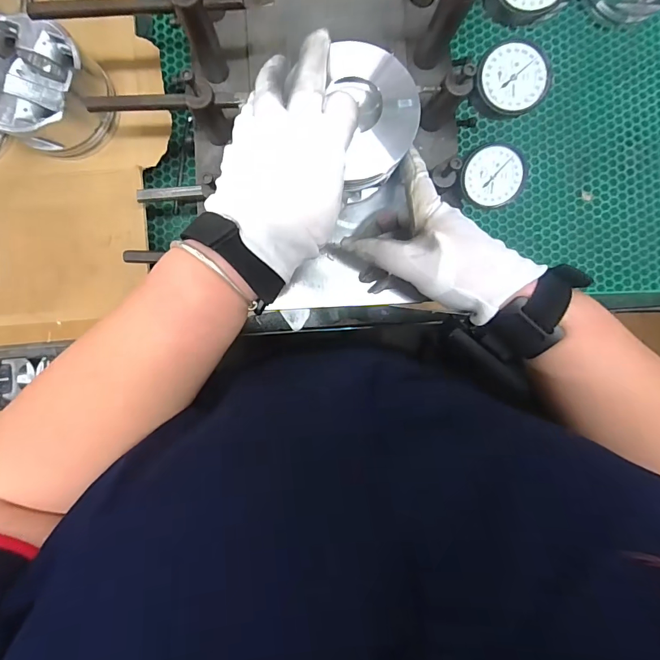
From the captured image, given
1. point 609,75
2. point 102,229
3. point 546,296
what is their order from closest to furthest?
point 546,296
point 102,229
point 609,75

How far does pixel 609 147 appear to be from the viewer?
541 millimetres

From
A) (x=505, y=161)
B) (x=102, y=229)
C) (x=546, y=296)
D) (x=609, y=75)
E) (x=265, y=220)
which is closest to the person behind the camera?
(x=265, y=220)

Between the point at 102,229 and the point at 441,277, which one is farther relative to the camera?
the point at 102,229

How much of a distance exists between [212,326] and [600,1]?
66.6 cm

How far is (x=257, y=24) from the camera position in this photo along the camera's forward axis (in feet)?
1.13

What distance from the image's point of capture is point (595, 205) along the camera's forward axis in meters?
0.55

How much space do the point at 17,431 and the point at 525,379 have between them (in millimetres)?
328

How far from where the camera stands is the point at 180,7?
0.25m

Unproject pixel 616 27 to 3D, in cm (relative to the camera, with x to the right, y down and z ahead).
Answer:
(37.2, -39.9, 52.1)

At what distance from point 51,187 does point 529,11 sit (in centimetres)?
43.9

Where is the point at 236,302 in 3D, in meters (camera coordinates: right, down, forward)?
(-0.058, -0.019, 0.242)

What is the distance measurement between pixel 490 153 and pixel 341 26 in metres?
0.18

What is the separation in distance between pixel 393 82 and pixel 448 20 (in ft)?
0.30

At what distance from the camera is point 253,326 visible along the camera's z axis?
0.51 metres

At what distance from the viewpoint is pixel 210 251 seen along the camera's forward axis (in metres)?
0.23

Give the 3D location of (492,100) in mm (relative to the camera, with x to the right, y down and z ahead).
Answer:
(123, -178, 303)

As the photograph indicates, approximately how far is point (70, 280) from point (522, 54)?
447mm

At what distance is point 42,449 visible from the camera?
21.3cm

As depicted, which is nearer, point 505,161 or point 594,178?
point 505,161

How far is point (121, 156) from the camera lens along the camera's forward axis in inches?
14.80

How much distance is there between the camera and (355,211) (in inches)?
14.62
